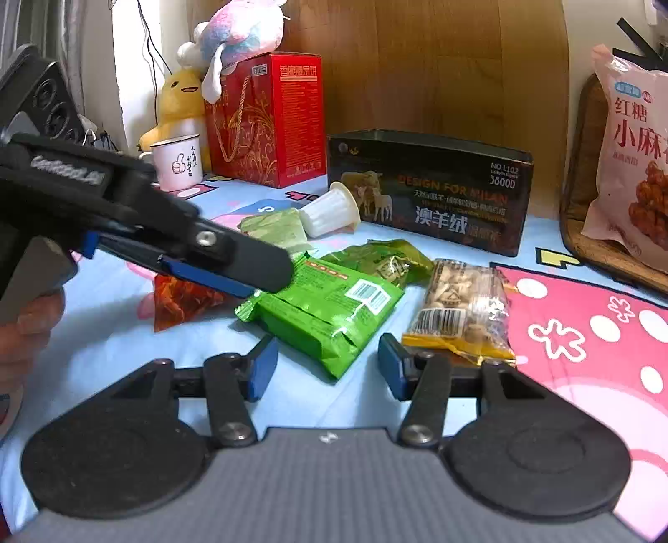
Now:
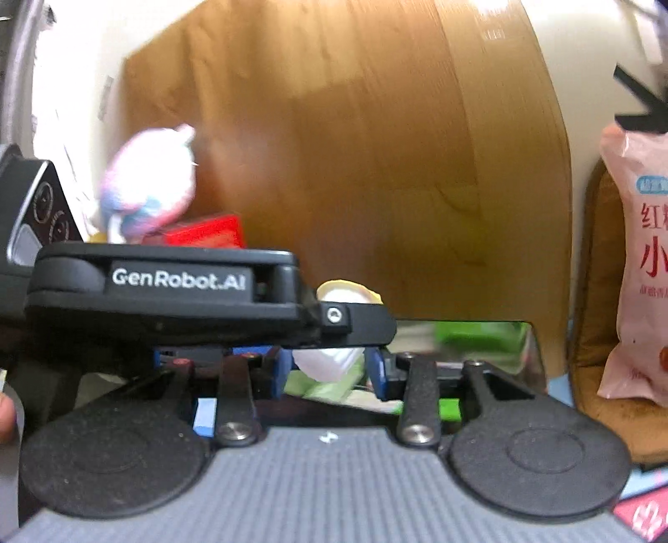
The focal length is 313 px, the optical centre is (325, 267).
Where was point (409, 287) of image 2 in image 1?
[445, 126]
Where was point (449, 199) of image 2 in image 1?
[481, 67]
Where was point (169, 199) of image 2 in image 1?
[264, 39]
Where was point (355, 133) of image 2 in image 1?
[420, 15]
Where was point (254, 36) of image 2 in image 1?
out of view
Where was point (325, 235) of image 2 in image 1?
[388, 79]
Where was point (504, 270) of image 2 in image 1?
[516, 126]
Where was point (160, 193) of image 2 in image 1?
[259, 34]
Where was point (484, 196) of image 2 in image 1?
[506, 70]
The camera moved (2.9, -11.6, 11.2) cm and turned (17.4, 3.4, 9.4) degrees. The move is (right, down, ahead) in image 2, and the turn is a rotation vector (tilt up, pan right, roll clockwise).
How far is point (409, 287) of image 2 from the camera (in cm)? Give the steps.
Match in image 1: (445, 126)
Lens distortion: too large to triangulate
Estimated depth ≈ 31.7 cm
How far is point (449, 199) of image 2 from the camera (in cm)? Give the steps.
Match in image 1: (481, 67)
Lens distortion: too large to triangulate
Estimated depth ≈ 26.0 cm
